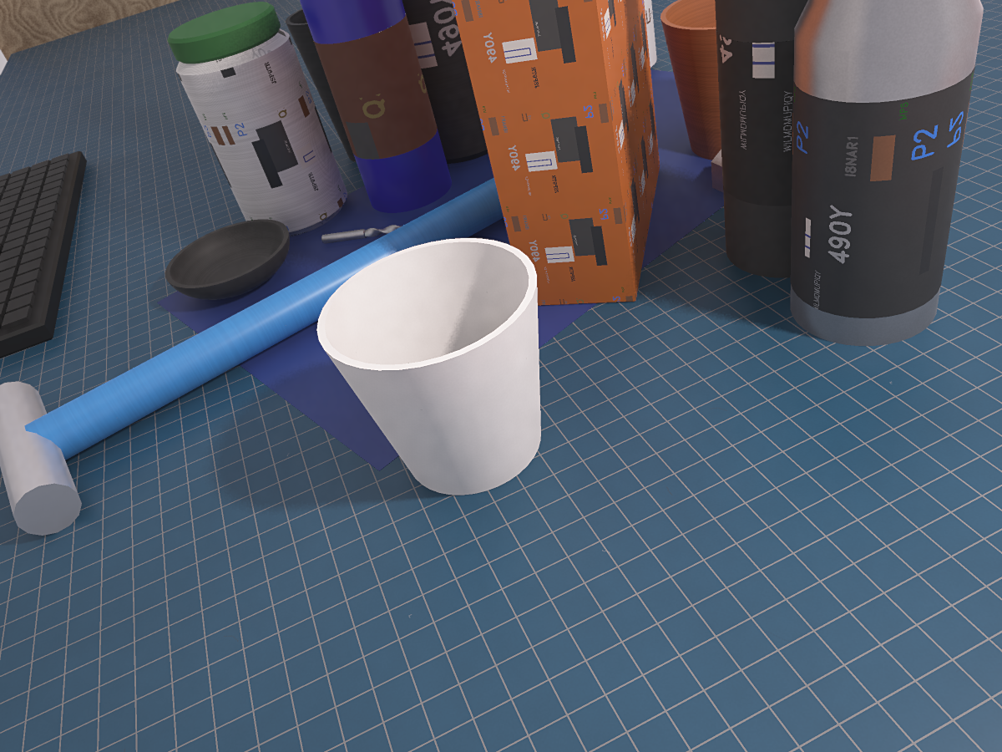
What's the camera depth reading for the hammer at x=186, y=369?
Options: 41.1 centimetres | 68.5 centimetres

41.1 centimetres

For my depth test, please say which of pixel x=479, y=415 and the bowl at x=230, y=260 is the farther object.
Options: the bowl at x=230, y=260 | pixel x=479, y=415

the bowl at x=230, y=260

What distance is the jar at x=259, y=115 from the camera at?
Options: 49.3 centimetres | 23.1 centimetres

49.3 centimetres

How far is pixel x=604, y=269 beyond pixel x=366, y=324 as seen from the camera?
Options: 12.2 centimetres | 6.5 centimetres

6.5 centimetres

